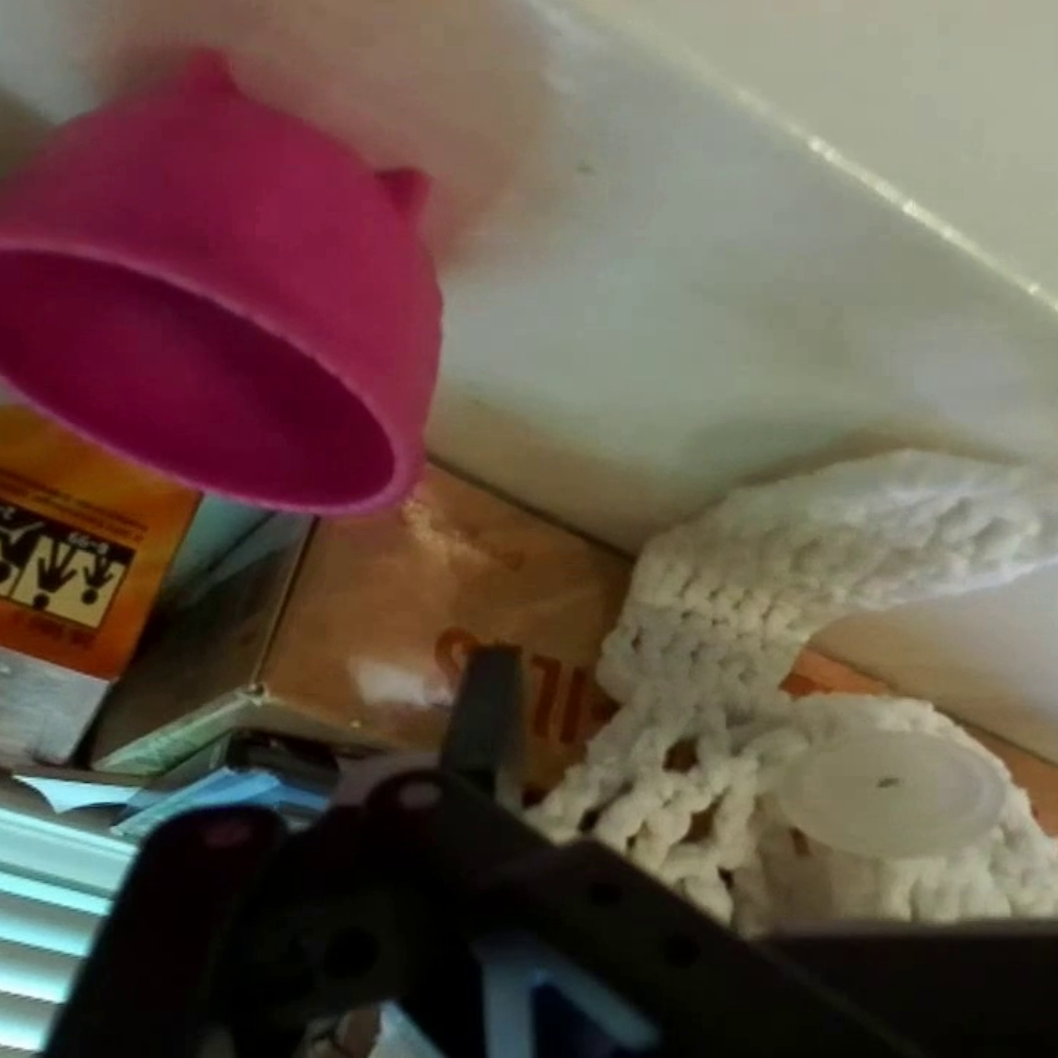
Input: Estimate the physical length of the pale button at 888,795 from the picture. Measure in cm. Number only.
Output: 3.6
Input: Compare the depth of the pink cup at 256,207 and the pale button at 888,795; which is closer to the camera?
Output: pink cup
